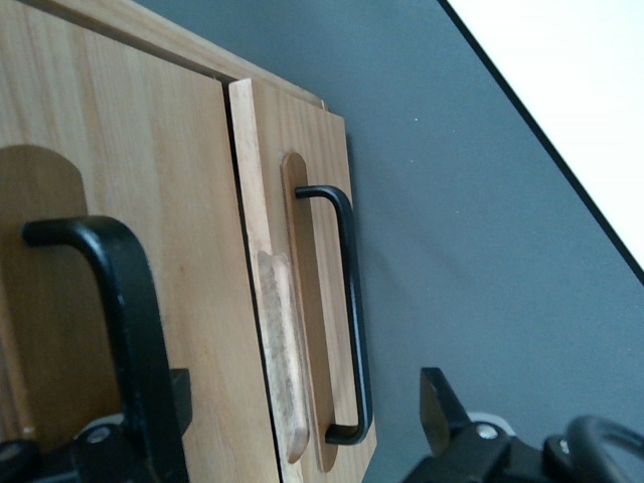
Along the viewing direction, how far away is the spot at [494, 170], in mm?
around 317 mm
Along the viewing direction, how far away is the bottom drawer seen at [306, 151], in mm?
around 260 mm
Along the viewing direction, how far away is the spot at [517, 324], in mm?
around 331 mm
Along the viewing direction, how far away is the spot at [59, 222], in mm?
around 102 mm
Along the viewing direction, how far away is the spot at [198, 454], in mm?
around 170 mm
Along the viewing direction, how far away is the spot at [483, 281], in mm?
around 335 mm
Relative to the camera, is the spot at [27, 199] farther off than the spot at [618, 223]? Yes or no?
no
